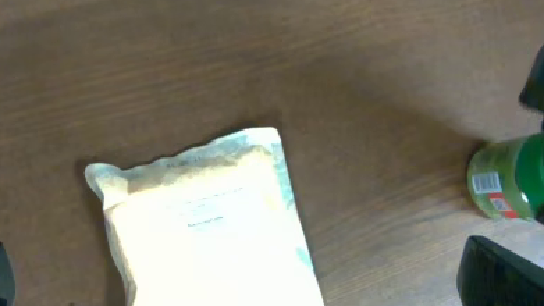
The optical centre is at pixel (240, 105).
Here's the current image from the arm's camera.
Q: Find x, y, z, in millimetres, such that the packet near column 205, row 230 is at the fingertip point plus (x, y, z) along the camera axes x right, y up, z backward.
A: [-23, -56, -229]
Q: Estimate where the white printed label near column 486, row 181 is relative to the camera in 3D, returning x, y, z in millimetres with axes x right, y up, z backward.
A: [199, -61, -361]
